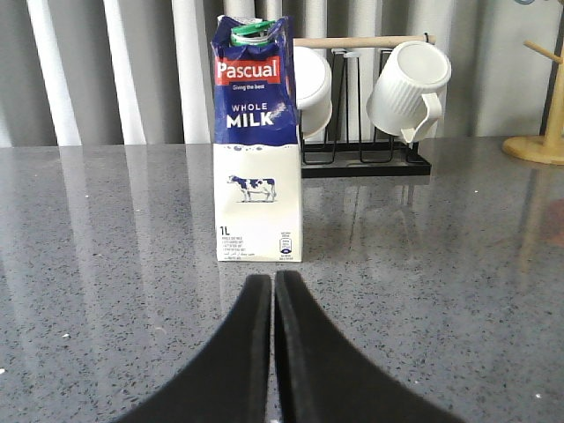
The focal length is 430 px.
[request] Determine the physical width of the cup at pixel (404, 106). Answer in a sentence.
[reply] The span of the cup at pixel (404, 106) from edge to edge is 0.083 metres.
